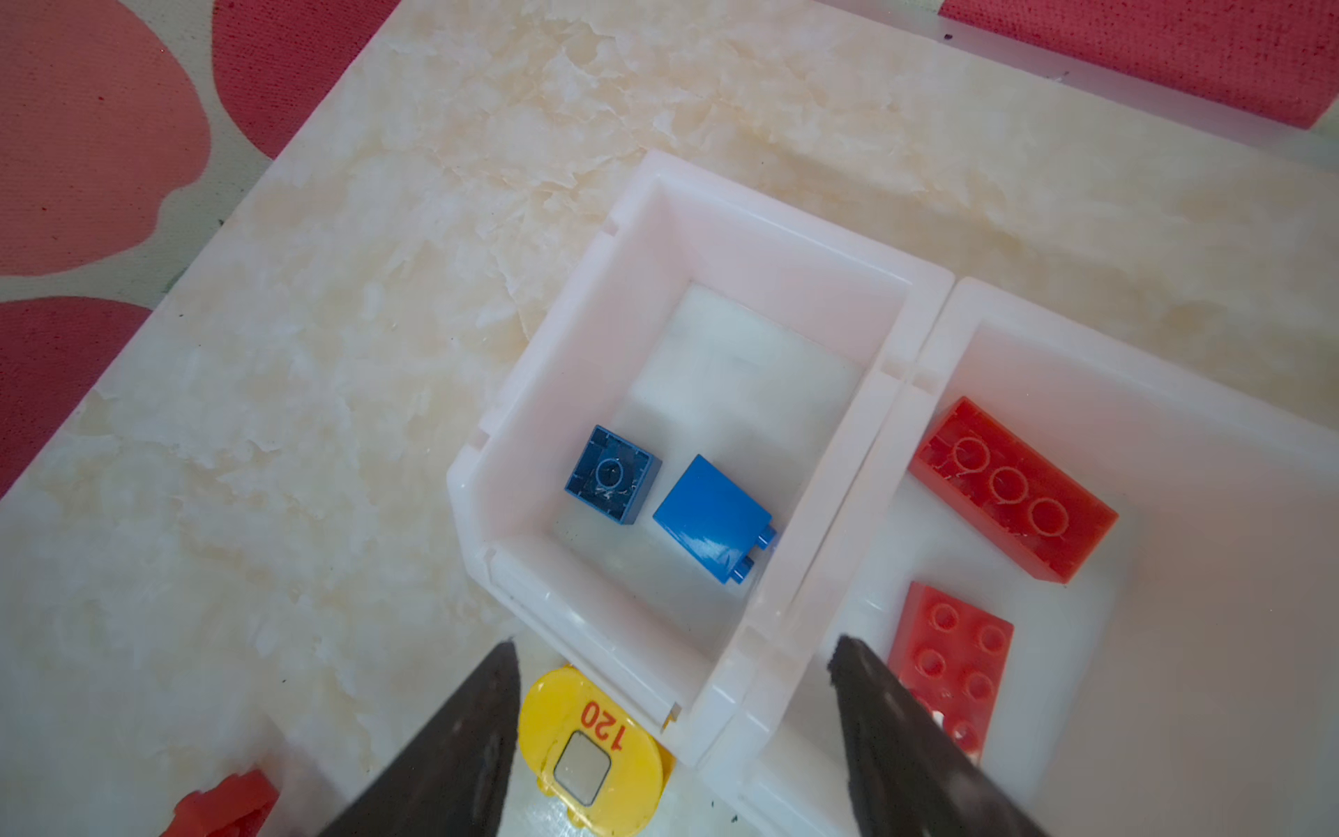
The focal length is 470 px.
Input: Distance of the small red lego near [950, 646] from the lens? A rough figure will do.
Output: 17 cm.
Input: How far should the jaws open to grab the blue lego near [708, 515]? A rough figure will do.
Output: 4 cm.
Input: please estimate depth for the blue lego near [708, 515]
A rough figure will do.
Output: 19 cm.
